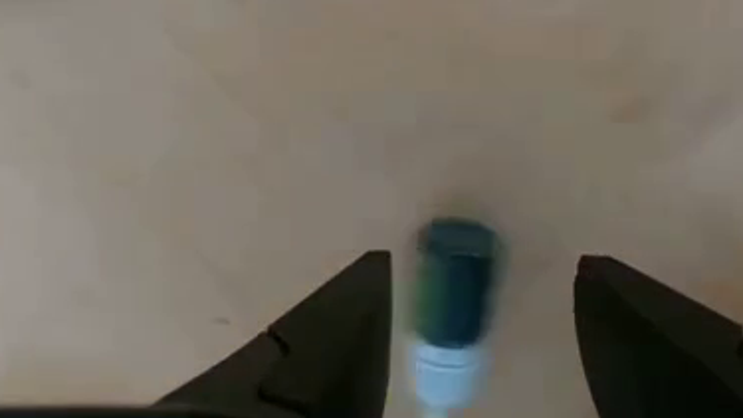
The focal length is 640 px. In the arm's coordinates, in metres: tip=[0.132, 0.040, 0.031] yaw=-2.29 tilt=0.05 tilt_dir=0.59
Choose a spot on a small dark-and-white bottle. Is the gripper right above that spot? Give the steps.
Small dark-and-white bottle: pixel (452, 310)
Spot straight below the gripper: (474, 180)
Offset right in the image ≈ -0.005 m
Offset up in the image ≈ -0.028 m
Image right, in the arm's axes = (cos(yaw), sin(yaw)) = (cos(-2.29), sin(-2.29)) = (-0.659, -0.752)
Image up, in the arm's axes = (-sin(yaw), cos(yaw)) = (0.752, -0.659)
Move = offset right × image right + offset up × image up = -0.005 × (-0.659, -0.752) + (-0.028) × (0.752, -0.659) = (-0.018, 0.022) m
Goal = tip + move = (0.132, 0.040) + (-0.018, 0.022) = (0.114, 0.062) m
Distance to move = √((-0.018)² + 0.022²) = 0.028 m
Lined up (within 0.02 m)? 0.028 ≥ 0.02, so no
